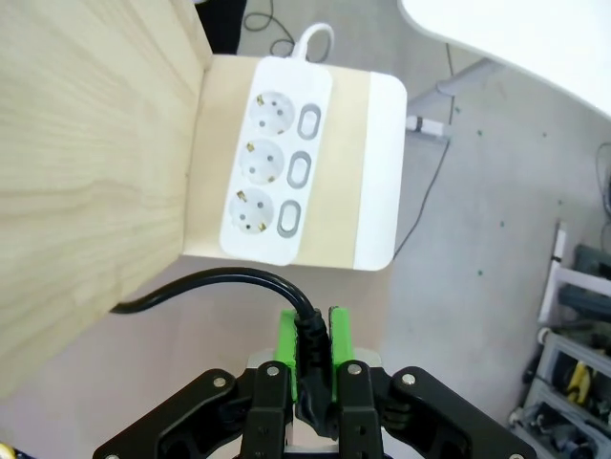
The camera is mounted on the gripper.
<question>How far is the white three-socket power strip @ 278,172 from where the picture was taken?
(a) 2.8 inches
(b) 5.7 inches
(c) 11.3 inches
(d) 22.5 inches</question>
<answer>c</answer>
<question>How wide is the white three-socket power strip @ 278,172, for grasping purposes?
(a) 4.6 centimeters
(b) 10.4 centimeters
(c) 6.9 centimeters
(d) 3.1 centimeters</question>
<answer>c</answer>
